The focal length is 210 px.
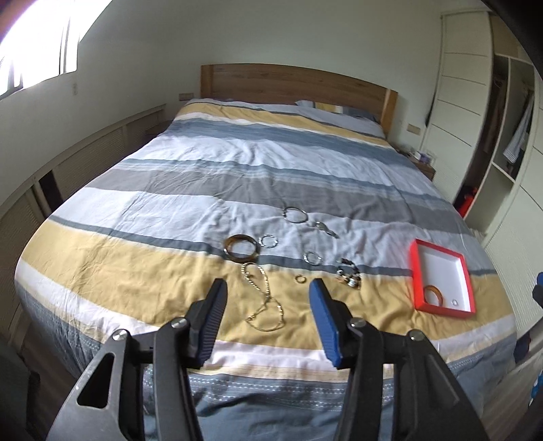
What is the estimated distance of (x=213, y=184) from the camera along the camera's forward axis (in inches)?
25.01

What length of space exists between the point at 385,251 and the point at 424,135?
6.811 ft

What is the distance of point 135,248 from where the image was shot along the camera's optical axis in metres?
0.41

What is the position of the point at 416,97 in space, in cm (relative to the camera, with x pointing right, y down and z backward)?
(148.3, -131.5, -138.7)

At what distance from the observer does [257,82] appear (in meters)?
1.54

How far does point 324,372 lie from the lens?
10.24 inches

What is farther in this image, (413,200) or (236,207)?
(413,200)

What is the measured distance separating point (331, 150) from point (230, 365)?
103.4 cm

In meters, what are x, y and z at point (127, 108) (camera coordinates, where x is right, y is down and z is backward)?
(-1.172, -0.996, -1.216)

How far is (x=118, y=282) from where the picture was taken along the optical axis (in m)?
0.34

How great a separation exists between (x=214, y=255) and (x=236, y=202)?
0.660ft

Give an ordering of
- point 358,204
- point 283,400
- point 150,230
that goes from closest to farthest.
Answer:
point 283,400, point 150,230, point 358,204

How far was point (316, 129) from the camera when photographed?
1.31m

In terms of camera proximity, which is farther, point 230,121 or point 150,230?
point 230,121

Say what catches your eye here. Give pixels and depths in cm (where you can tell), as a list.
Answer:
- amber bangle (434, 294)
- small silver ring (455, 302)
- striped bed cover (190, 271): 38.1 cm

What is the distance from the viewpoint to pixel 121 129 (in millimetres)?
1236

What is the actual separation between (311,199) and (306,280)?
0.977ft

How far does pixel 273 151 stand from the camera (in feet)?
2.95
